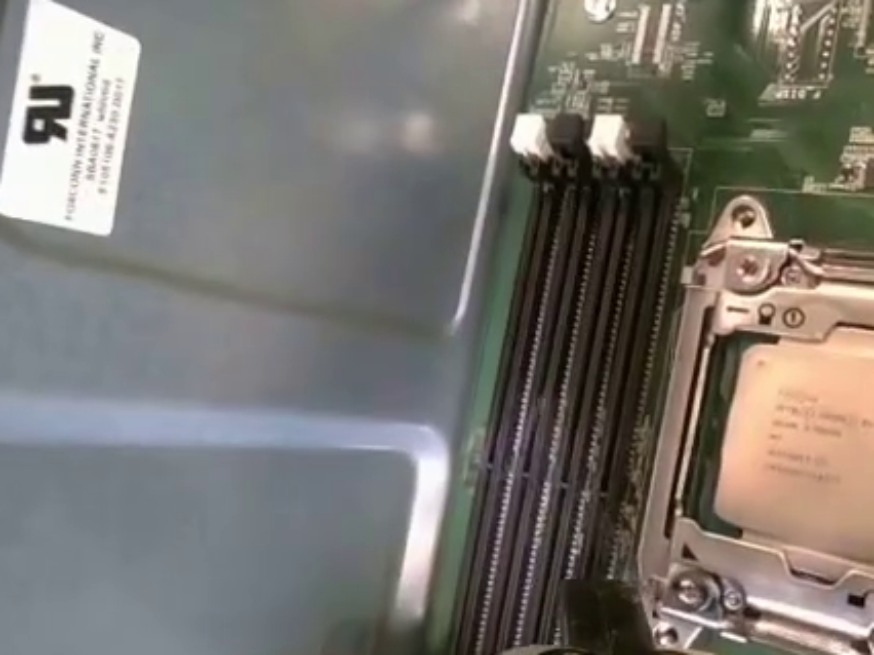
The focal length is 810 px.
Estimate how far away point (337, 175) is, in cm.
16.0
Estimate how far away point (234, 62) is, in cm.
13.5
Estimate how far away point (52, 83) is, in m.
0.111
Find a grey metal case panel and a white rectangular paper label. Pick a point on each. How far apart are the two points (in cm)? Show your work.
Grey metal case panel: at (210, 473), depth ≈ 14.8 cm
White rectangular paper label: at (68, 142), depth ≈ 11.4 cm
Offset in the image plane ≈ 5.2 cm
Depth offset = 14.8 - 11.4 = 3.4 cm
Total distance = √(offset in the image plane² + depth offset²) = √(5.2² + 3.4²) = 6.2 cm
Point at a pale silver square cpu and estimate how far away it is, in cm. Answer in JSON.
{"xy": [842, 456], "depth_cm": 15.7}
